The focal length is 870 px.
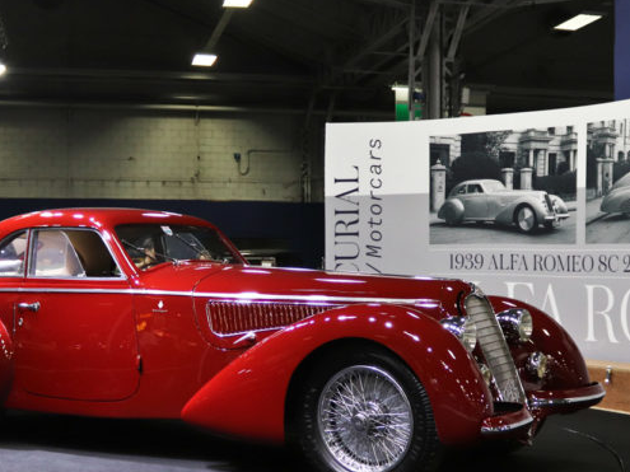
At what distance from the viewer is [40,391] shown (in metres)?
5.15

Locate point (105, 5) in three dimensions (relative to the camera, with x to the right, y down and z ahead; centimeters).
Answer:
(-461, -503, 1942)

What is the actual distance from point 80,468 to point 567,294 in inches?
173

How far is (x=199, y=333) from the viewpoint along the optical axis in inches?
186

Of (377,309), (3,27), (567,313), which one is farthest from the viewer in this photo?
(3,27)

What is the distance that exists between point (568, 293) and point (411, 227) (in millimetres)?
1576

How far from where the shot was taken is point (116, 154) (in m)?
19.9

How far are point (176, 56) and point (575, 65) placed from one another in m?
8.89

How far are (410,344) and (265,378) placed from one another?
79 cm

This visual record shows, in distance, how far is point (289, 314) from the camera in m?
4.58

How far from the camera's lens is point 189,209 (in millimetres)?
19291

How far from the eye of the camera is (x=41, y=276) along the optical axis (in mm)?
5316

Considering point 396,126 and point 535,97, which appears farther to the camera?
point 535,97

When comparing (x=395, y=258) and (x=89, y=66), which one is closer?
(x=395, y=258)

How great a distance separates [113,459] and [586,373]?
2.75 m

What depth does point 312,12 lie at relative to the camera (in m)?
16.9

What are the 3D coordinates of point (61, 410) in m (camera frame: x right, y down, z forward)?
(-1.51, 1.04, 5.11)

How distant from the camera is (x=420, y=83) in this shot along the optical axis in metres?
14.8

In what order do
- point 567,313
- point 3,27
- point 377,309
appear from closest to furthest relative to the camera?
point 377,309 → point 567,313 → point 3,27

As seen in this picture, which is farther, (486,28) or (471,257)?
(486,28)

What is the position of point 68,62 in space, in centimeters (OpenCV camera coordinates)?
(-538, -375, 1919)

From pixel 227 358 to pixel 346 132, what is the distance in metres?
3.99

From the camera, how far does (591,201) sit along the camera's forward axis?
284 inches
